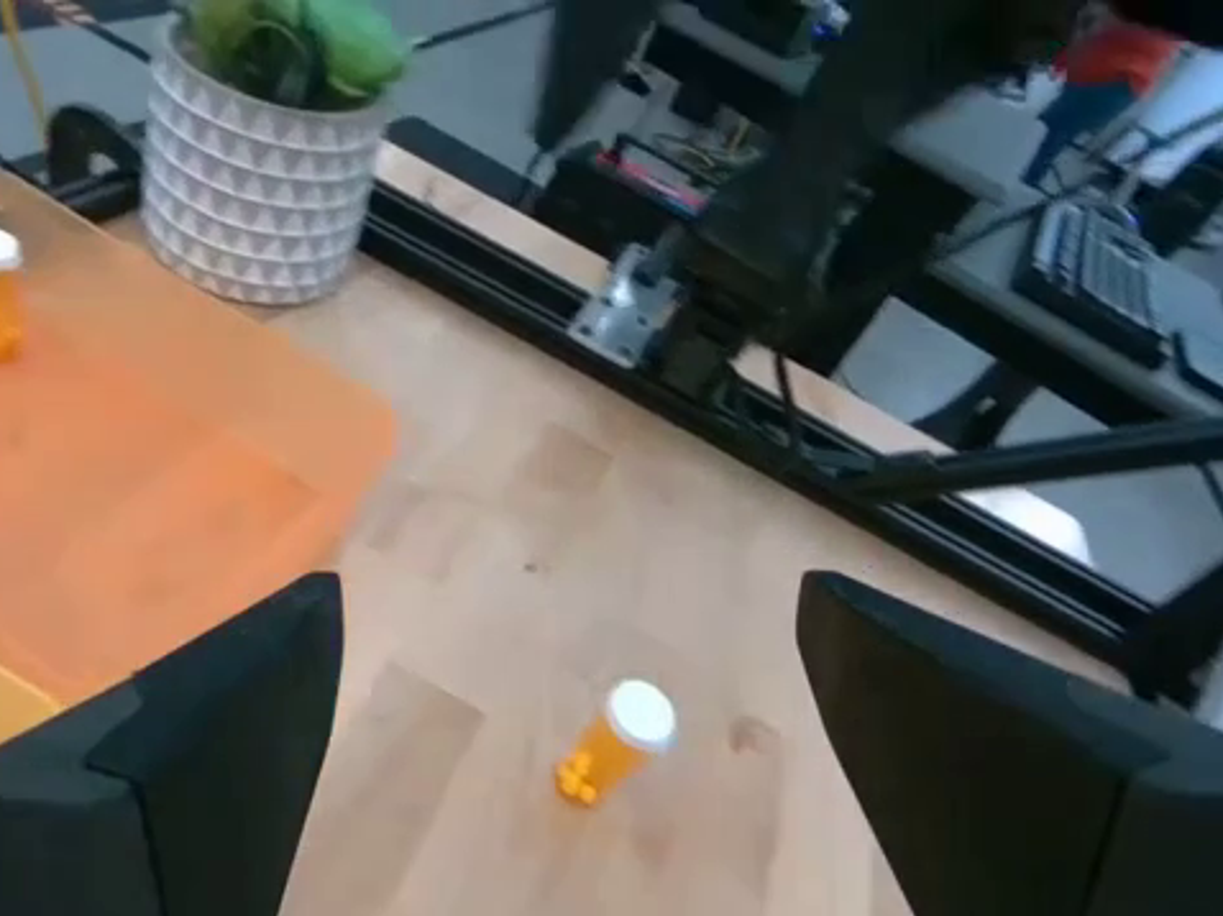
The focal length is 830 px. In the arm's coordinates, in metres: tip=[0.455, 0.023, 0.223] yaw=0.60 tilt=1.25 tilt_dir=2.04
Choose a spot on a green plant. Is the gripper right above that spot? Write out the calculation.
Green plant: pixel (346, 47)
Going straight down, the gripper lands: below the picture
Offset right in the picture: about -0.077 m
Offset up in the picture: about 0.411 m
Picture right, in the arm's axes = (cos(yaw), sin(yaw)) = (cos(0.60), sin(0.60)) = (0.825, 0.565)
Picture up, in the arm's axes = (-sin(yaw), cos(yaw)) = (-0.565, 0.825)
Move = offset right * picture right + offset up * picture up = -0.077 * (0.825, 0.565) + 0.411 * (-0.565, 0.825) = (-0.296, 0.296) m
Target = tip + move = (0.455, 0.023) + (-0.296, 0.296) = (0.159, 0.319) m
Distance to move = sqrt((-0.296)^2 + 0.296^2) = 0.419 m
Lined up (within 0.02 m)? 0.419 >= 0.02, so no
